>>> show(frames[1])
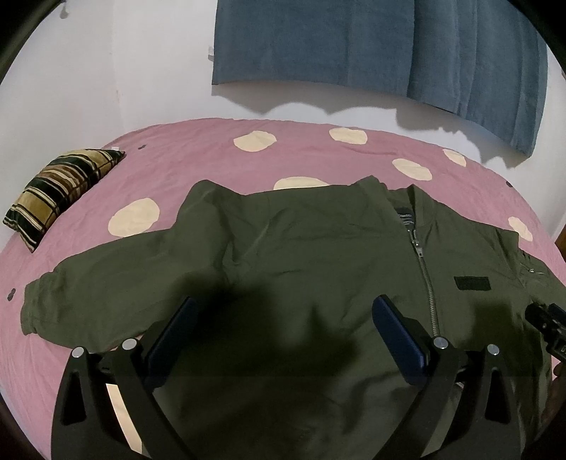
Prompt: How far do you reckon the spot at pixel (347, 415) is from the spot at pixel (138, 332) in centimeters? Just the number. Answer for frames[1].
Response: 20.0

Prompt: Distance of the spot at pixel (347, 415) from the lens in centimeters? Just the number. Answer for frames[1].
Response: 12.4

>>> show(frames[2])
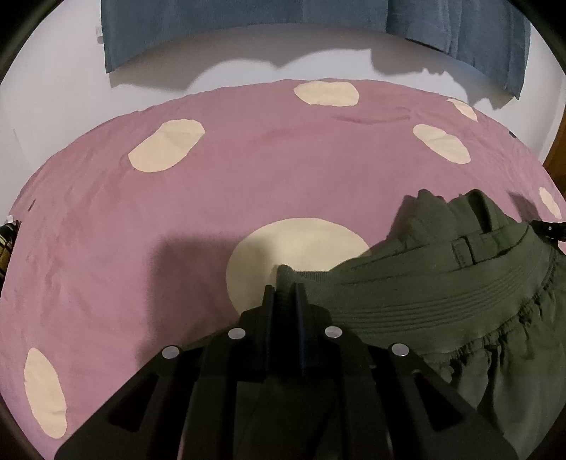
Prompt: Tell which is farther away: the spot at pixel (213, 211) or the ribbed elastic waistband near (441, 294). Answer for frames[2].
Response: spot at pixel (213, 211)

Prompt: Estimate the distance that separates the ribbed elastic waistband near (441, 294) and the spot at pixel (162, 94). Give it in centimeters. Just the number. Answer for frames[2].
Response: 67.4

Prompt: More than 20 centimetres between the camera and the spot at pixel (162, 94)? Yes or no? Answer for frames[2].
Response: Yes.

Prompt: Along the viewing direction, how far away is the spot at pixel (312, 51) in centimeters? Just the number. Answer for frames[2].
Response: 40.7

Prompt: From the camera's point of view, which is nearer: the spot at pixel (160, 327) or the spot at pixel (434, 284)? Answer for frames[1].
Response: spot at pixel (160, 327)

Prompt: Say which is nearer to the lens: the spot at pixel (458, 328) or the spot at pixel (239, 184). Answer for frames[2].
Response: spot at pixel (458, 328)

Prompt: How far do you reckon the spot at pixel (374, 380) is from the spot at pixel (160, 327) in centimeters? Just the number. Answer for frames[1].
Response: 17.0

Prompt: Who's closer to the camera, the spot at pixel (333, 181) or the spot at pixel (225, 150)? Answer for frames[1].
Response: spot at pixel (333, 181)

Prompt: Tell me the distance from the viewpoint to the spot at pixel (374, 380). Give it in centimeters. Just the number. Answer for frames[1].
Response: 14.5

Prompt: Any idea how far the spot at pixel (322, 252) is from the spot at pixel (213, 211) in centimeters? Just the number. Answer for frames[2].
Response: 9.2

